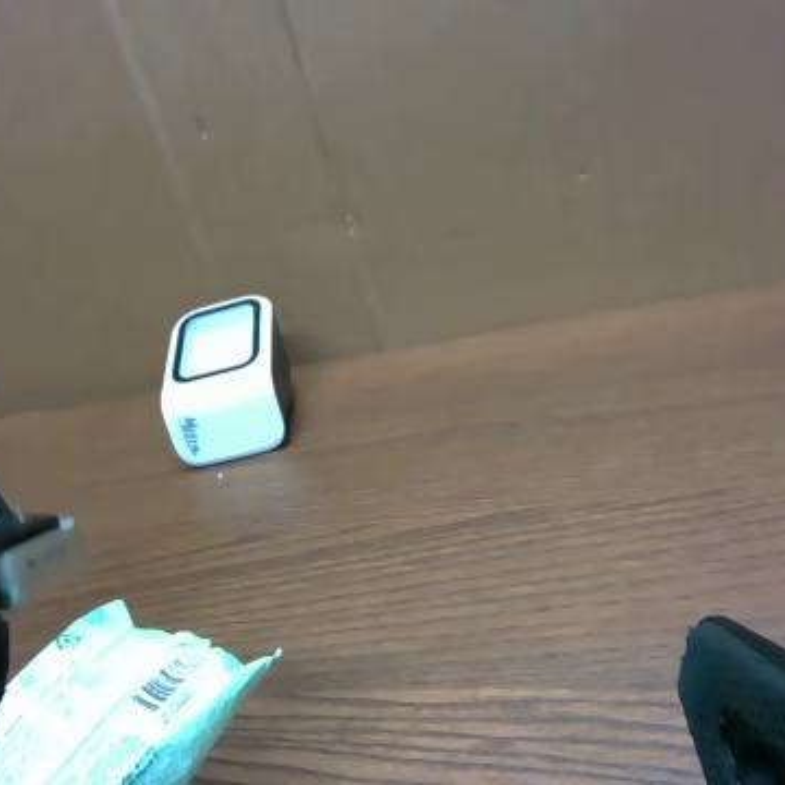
camera-to-scanner distance (cm): 53.0
measured fingertip distance to the wipes pack (cm): 14.5
left/right shift for the scanner (cm): 9.2 to the left
